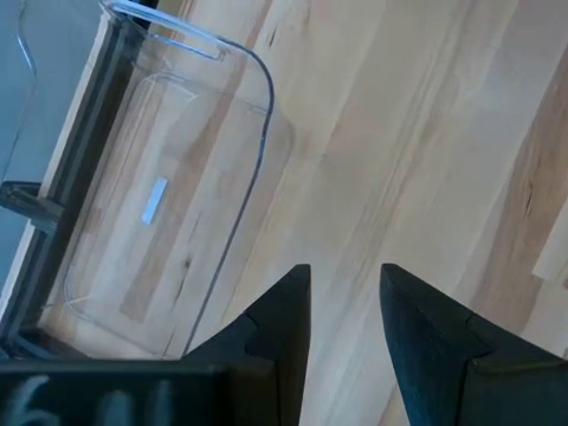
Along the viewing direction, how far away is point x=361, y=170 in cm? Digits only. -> 29.8
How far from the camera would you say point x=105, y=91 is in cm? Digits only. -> 33.5
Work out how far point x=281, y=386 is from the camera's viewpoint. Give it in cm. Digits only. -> 6.1
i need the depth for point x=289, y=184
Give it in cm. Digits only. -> 31.1
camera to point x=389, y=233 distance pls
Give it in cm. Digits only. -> 29.3
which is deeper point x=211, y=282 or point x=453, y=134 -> point x=211, y=282
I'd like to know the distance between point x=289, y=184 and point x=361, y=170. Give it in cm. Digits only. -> 5.9
